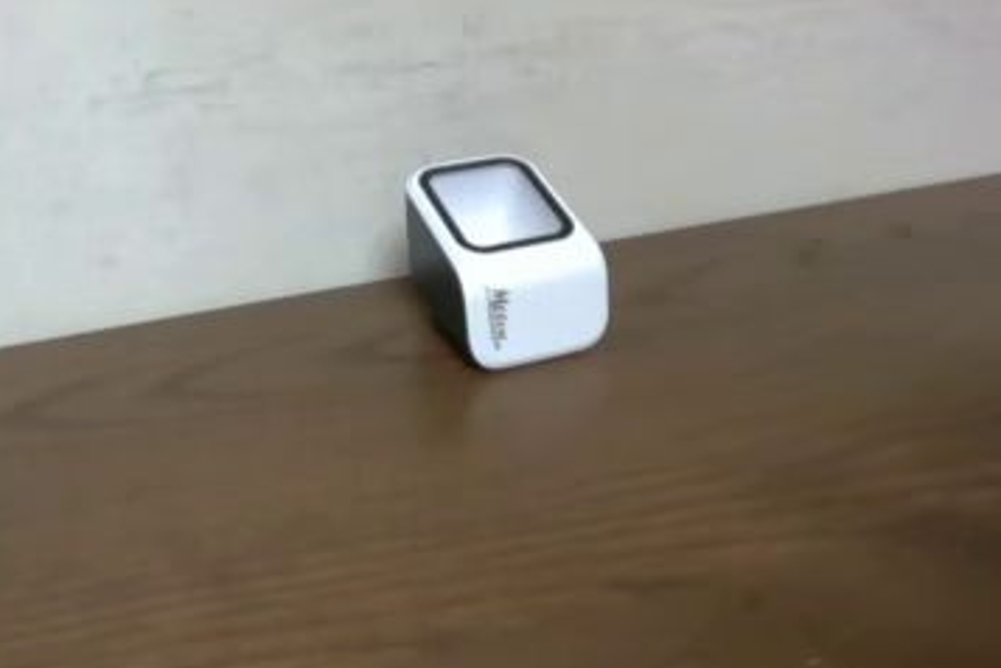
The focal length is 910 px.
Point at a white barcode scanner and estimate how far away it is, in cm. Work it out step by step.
Location: (506, 259)
Endpoints: (416, 277), (594, 241)
Apparent size = √((594 − 416)² + (277 − 241)²) = 182 px
Physical size ≈ 10.7 cm
Depth = focal length × physical size / apparent size = 910 × 10.7 / 182 = 53.5 cm
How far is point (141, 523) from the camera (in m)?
0.415
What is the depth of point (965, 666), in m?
0.314
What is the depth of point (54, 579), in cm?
38.5
